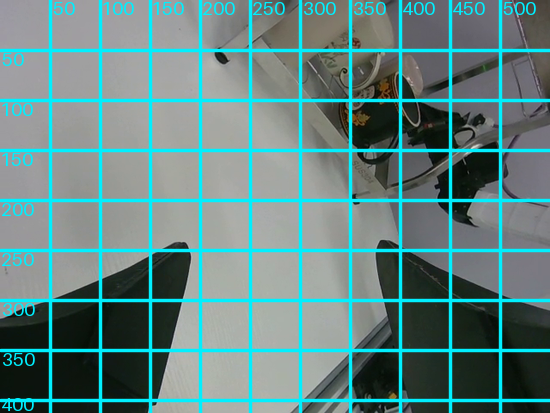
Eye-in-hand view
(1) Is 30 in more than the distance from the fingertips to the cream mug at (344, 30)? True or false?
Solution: True
